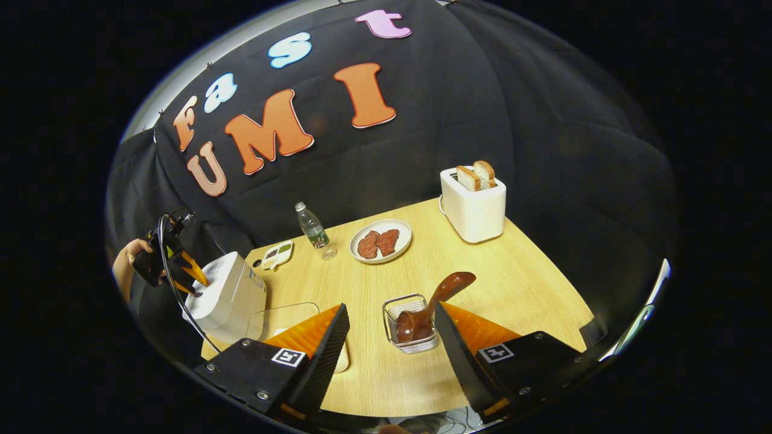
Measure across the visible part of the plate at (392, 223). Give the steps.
Physical size ~ 20.5 cm
Edges: (350, 252), (411, 231)
Apparent size = sqrt((411 - 350)**2 + (252 - 231)**2) = 65 px
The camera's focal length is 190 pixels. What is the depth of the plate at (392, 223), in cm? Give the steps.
Depth = focal length * physical size / apparent size = 190 * 20.5 / 65 = 59.9 cm
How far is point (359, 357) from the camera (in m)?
0.28
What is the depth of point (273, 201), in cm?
73.9
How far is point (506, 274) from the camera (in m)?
0.35
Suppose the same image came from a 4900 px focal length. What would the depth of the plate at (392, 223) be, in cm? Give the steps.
Depth = focal length * physical size / apparent size = 4900 * 20.5 / 65 = 1545.4 cm
